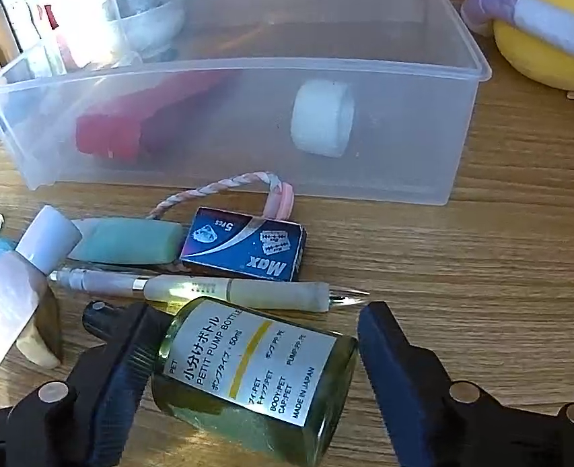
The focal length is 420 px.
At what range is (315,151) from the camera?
0.183 m

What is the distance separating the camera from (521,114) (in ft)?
0.798

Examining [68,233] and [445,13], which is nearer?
[68,233]

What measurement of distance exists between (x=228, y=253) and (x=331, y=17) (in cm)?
20.2

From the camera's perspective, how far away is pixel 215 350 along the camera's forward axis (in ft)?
0.323

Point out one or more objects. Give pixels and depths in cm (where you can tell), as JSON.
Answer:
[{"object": "Max box", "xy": [243, 248], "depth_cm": 17.3}, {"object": "pen", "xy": [208, 290]}, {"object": "white roll", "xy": [320, 118], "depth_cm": 16.8}, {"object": "clear plastic bin", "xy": [236, 83]}, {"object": "small green pump bottle", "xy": [258, 389], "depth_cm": 9.2}]

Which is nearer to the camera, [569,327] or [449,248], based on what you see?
[569,327]

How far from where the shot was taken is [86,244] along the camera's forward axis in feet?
0.589

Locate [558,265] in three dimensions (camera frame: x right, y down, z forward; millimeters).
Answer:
(125, 16, 161)

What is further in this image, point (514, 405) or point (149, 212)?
point (149, 212)

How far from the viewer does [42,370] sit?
0.147 meters

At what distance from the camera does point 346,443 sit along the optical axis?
12.4 centimetres

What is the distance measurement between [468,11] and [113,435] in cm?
33.1

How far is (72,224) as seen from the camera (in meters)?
0.151

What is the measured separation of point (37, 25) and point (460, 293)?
403mm

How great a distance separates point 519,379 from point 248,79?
156 millimetres

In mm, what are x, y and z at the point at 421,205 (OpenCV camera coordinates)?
(66, -13, 195)

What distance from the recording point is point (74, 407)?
0.223 ft
